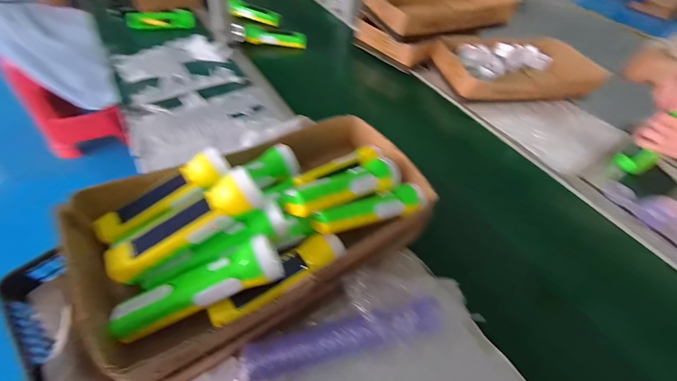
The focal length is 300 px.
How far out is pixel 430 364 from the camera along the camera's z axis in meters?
0.410

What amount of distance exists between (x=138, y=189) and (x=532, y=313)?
0.754 metres

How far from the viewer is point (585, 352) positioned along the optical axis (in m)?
0.548

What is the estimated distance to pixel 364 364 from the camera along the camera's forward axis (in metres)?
0.412

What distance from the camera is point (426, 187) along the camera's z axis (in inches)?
16.84

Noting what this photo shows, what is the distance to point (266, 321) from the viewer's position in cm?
33.5

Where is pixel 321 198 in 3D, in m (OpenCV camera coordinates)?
(-0.021, 0.010, 0.358)

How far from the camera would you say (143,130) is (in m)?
0.592

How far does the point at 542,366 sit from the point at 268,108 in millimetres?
784

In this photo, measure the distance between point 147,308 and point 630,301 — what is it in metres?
0.754

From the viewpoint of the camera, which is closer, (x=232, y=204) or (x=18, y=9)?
(x=232, y=204)

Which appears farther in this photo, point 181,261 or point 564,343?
point 564,343

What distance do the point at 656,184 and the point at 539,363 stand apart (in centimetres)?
47.6

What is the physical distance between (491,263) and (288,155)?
55.4 cm

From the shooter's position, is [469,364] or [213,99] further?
[213,99]

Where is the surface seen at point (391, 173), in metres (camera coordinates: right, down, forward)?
(0.077, -0.024, 0.426)

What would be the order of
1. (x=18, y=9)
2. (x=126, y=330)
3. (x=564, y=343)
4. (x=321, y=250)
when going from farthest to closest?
(x=18, y=9), (x=564, y=343), (x=321, y=250), (x=126, y=330)

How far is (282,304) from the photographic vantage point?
333 millimetres

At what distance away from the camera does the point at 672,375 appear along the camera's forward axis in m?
0.456

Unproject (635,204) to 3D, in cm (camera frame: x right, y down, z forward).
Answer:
(59.2, 2.9, 59.2)

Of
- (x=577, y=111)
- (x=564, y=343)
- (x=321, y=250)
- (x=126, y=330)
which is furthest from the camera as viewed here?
(x=577, y=111)

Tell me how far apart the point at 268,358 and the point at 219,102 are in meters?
0.539

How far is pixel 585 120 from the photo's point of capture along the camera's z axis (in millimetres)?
782
